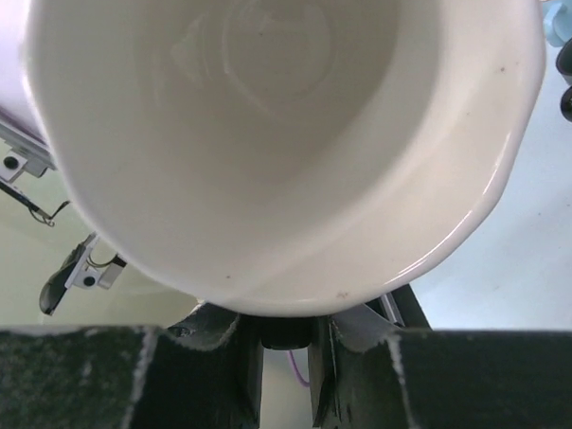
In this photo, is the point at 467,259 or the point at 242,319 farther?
the point at 467,259

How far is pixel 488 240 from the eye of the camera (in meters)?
0.482

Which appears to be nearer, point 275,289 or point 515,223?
point 275,289

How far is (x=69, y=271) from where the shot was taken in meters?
0.665

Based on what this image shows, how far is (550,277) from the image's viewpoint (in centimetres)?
39.3

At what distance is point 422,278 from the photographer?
0.536 m

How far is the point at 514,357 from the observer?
1.27 inches

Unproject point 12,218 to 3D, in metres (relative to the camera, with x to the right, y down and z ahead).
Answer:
(-0.881, 0.012, 1.187)

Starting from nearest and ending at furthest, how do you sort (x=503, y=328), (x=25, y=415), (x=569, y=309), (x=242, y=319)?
(x=25, y=415), (x=242, y=319), (x=569, y=309), (x=503, y=328)

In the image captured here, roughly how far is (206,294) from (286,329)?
0.038 metres

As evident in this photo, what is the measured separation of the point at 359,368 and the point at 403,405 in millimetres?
14

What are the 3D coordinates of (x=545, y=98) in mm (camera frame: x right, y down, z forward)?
(378, -168, 531)

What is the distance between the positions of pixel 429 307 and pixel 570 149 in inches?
10.53

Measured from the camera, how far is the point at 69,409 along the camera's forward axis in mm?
30

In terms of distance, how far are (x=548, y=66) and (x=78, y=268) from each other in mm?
849

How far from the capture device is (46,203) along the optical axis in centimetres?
79.5

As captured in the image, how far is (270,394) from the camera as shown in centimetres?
66.7
